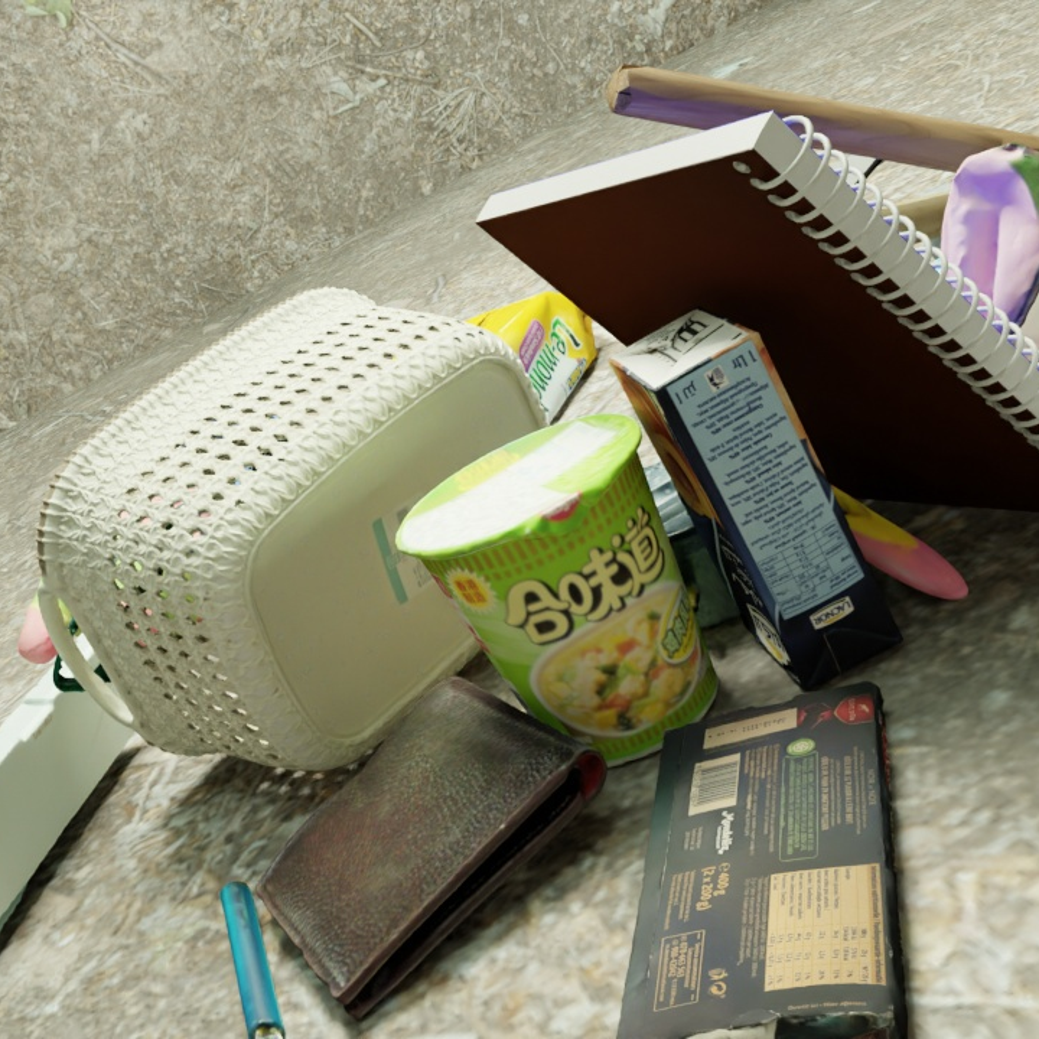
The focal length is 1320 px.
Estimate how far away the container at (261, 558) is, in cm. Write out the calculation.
Opposite edges: (95, 433), (536, 429)
Real size ≈ 21.1 cm
Apparent size = √((536 − 95)² + (433 − 429)²) = 441 px
Depth = focal length × real size ÷ apparent size = 1320 × 21.1 ÷ 441 = 63.2 cm
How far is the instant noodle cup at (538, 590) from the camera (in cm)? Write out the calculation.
Opposite edges: (506, 443), (615, 765)
Real size ≈ 12.9 cm
Apparent size = √((615 − 506)² + (765 − 443)²) = 340 px
Depth = focal length × real size ÷ apparent size = 1320 × 12.9 ÷ 340 = 50.1 cm
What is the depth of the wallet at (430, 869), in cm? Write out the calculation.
Opposite edges: (306, 962), (545, 723)
Real size ≈ 12.3 cm
Apparent size = √((545 − 306)² + (962 − 723)²) = 338 px
Depth = focal length × real size ÷ apparent size = 1320 × 12.3 ÷ 338 = 48.0 cm
